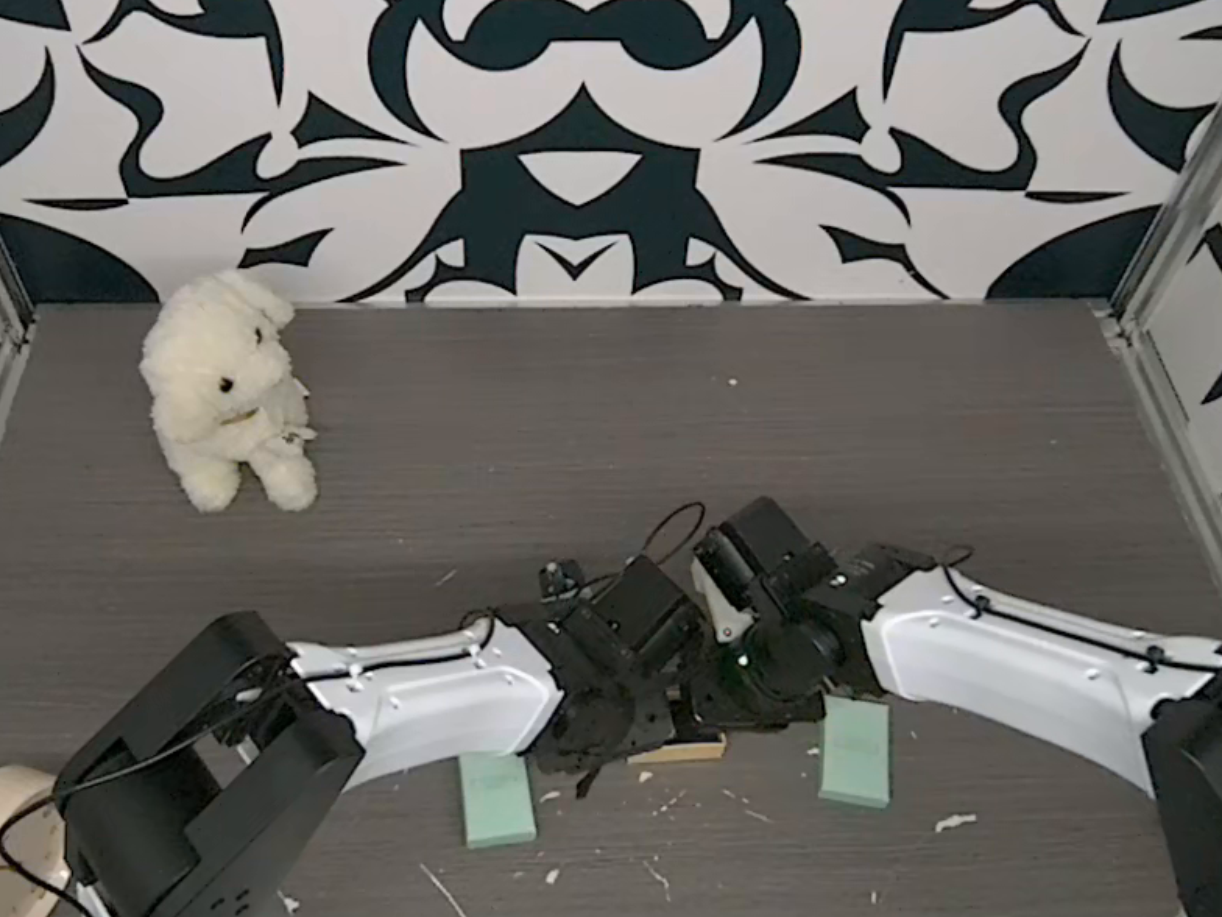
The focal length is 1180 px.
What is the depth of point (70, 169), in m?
1.136
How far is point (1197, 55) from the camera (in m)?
1.046
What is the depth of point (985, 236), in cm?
121.5
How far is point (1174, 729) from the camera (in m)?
0.483
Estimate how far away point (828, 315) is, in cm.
126.0
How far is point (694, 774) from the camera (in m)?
0.920
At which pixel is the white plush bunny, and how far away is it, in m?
(225, 398), 0.941 m
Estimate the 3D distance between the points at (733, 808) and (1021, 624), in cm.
38.1
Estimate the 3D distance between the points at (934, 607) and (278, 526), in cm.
61.8
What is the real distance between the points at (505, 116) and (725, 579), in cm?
53.2
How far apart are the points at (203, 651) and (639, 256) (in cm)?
80.7
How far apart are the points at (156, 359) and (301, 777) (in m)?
0.532
